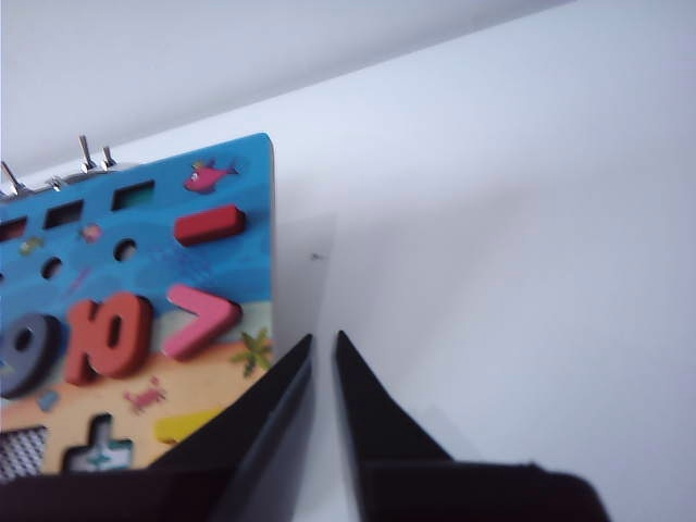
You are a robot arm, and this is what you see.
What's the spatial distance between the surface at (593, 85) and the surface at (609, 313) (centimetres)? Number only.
20.9
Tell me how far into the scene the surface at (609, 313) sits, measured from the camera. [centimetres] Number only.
20.8
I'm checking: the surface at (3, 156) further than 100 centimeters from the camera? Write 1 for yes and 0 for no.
0
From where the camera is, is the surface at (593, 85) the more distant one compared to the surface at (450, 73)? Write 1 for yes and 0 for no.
0
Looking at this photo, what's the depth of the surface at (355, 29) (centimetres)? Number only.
52.0
